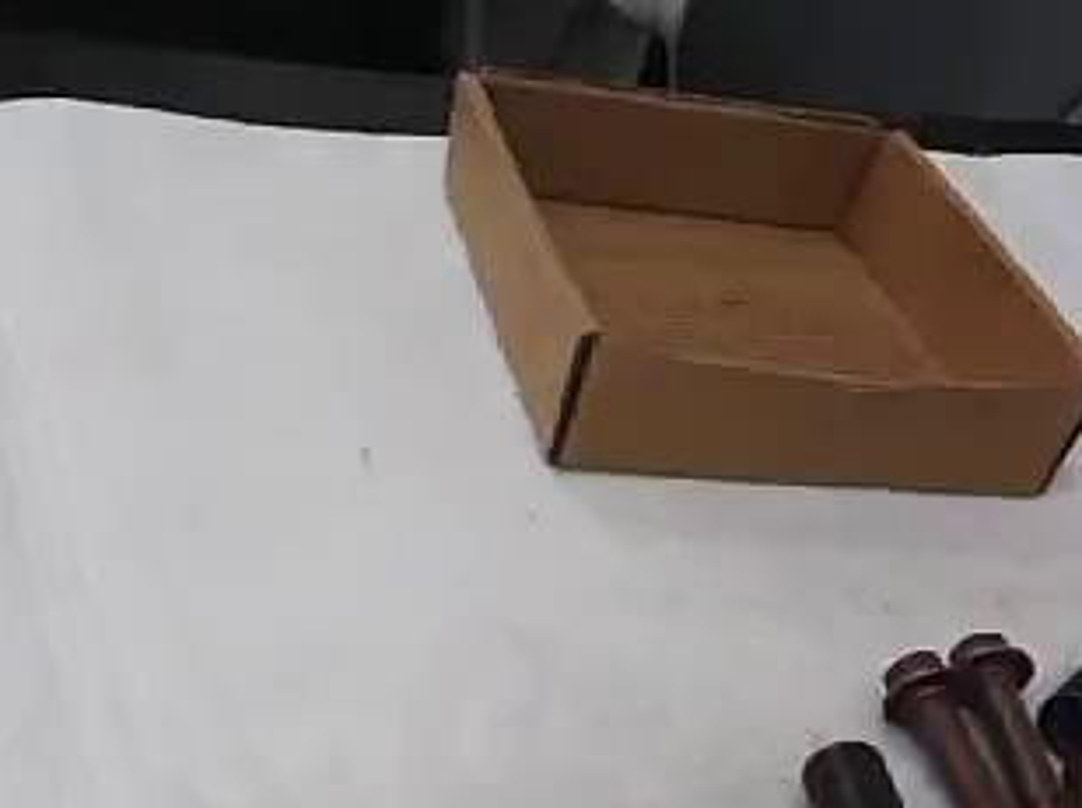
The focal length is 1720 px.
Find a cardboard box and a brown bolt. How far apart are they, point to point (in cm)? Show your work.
Cardboard box: at (730, 288), depth ≈ 52.9 cm
Brown bolt: at (992, 666), depth ≈ 37.8 cm
Offset in the image plane ≈ 10.9 cm
Depth offset = 52.9 - 37.8 = 15.1 cm
Straight-line distance = √(offset in the image plane² + depth offset²) = √(10.9² + 15.1²) = 18.6 cm
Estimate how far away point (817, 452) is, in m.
0.440
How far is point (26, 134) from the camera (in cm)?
49.3
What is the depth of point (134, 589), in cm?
34.9
